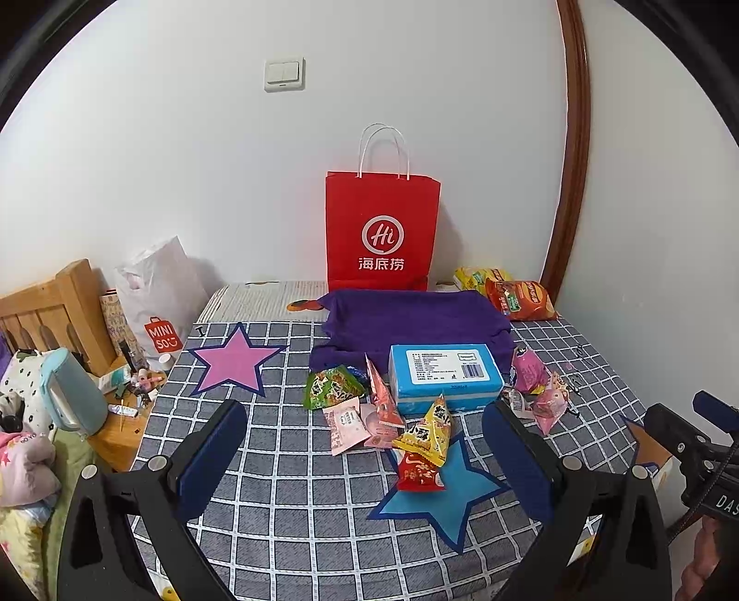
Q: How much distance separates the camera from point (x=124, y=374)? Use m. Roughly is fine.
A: ~0.57 meters
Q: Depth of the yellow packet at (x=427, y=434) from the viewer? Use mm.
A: ~304 millimeters
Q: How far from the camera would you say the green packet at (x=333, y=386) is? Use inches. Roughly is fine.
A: ~15 inches
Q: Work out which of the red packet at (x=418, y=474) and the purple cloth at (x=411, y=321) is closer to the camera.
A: The red packet
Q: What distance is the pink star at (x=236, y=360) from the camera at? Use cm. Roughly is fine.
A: ~45 centimeters
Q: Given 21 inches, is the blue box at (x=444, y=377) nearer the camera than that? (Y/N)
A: Y
